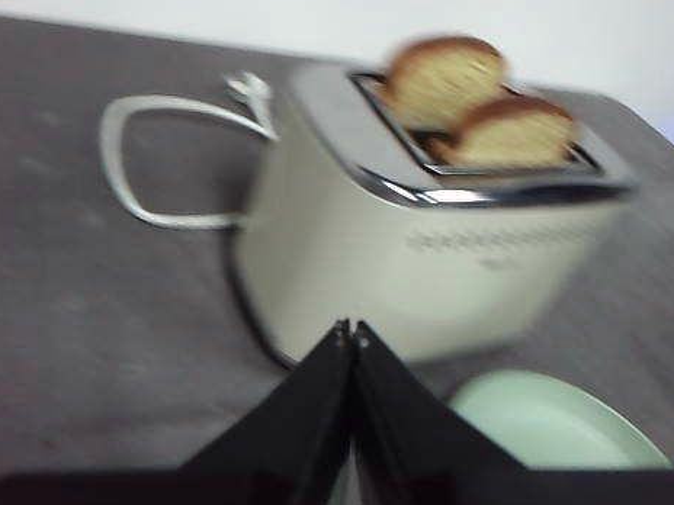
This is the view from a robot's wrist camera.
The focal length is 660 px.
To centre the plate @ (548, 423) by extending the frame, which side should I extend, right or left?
right

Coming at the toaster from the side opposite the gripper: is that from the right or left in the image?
right

